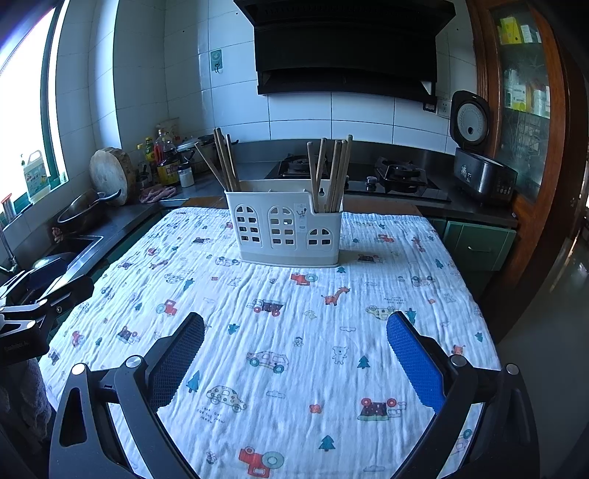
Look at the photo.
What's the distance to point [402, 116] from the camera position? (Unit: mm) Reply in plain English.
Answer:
The distance from the camera to point [402, 116] is 922 millimetres.
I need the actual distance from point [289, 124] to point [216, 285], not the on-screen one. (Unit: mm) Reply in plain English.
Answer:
A string stretched from point [289, 124] to point [216, 285] would measure 1003 millimetres.
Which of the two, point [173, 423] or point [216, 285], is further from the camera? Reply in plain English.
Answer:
Out of point [173, 423] and point [216, 285], the one further from the camera is point [216, 285].
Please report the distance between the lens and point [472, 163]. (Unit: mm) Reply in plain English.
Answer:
Relative to the camera, point [472, 163] sits at a depth of 673 millimetres.
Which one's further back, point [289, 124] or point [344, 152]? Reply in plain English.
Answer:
Checking point [289, 124] against point [344, 152], the farther from the camera turns out to be point [289, 124].
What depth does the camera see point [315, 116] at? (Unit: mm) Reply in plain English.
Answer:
Point [315, 116] has a depth from the camera of 1016 millimetres.
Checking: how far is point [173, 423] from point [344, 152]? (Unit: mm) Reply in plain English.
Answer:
The real-world distance between point [173, 423] and point [344, 152] is approximately 384 millimetres.
